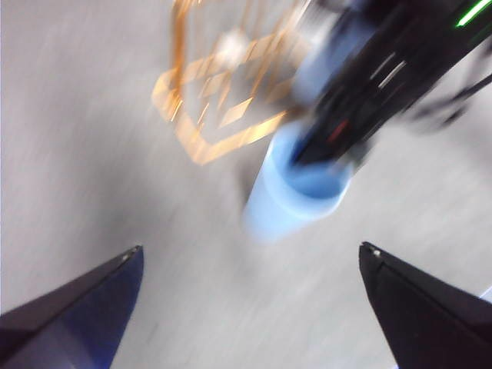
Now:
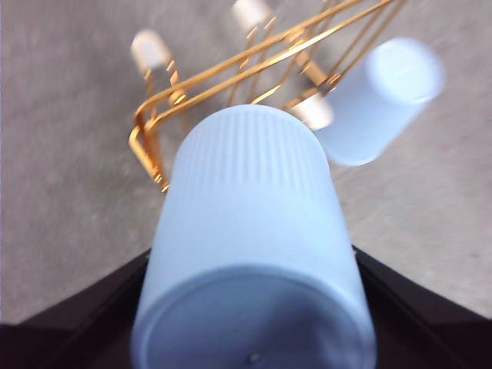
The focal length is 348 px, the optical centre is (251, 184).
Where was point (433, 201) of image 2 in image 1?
[403, 147]
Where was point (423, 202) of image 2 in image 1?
[394, 148]
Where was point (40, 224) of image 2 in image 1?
[80, 138]
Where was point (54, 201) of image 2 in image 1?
[93, 124]
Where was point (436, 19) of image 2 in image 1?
hidden
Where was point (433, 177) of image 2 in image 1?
[402, 131]
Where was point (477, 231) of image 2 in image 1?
[442, 172]
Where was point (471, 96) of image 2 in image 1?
hidden
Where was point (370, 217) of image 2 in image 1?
hidden
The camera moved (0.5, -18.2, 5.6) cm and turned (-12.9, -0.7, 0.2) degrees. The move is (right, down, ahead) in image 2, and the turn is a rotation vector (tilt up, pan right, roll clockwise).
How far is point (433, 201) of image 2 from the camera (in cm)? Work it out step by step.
Same point in image 1: (403, 147)
Lens distortion: small
Corrected for the turn = (403, 147) rotated by (12.9, 0.7, -0.2) degrees = (416, 63)
Disparity in y = 63 − 201 = -138 px
Pixels from centre = 63 − 184 = -121 px
Depth = (focal length × move down − pixels from centre × move ahead) ÷ disparity = (348 × (-18.2) − (-121) × 5.6) ÷ (-138) = (-6333.6 − (-677.6)) ÷ (-138) = -5656 ÷ (-138) = 41.0 cm
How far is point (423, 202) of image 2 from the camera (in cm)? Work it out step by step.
Same point in image 1: (394, 148)
Lens distortion: small
Corrected for the turn = (394, 148) rotated by (12.9, 0.7, -0.2) degrees = (406, 65)
Disparity in y = 65 − 202 = -137 px
Pixels from centre = 65 − 184 = -119 px
Depth = (focal length × move down − pixels from centre × move ahead) ÷ disparity = (348 × (-18.2) − (-119) × 5.6) ÷ (-137) = (-6333.6 − (-666.4)) ÷ (-137) = -5667.2 ÷ (-137) = 41.4 cm
